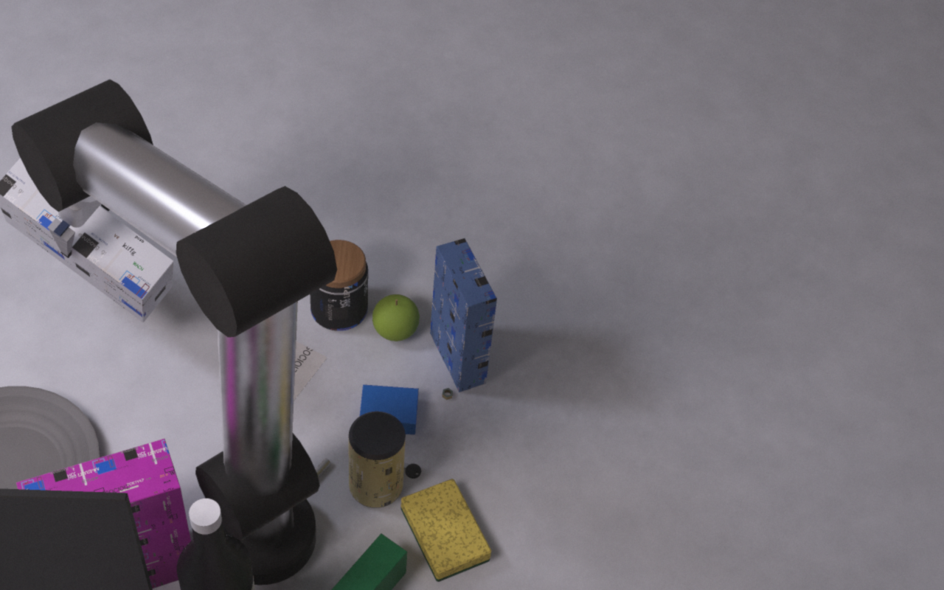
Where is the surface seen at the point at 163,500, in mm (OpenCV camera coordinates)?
(-326, 217, 1512)

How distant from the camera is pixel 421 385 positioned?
1.847 m

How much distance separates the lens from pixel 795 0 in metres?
2.351

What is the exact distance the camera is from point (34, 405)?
69.87 inches

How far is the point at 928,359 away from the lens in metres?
1.925

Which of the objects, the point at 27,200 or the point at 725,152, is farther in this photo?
the point at 725,152

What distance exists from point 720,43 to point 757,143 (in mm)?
218

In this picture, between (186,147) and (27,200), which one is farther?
(186,147)

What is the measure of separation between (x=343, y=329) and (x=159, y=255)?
315mm

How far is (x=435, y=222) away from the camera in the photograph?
2.014 meters

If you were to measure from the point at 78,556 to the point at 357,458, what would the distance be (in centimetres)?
45.5

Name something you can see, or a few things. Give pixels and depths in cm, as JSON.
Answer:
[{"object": "key", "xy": [412, 470], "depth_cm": 176.7}, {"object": "jar", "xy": [344, 292], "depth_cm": 181.9}]

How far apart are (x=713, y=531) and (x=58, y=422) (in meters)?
0.816

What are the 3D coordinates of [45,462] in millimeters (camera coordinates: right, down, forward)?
(-519, 204, 1739)

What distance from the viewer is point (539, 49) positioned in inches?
88.20

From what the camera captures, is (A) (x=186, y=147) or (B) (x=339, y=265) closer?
(B) (x=339, y=265)

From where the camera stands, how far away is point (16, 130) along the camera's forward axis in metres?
1.361

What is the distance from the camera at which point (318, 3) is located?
2.272 m
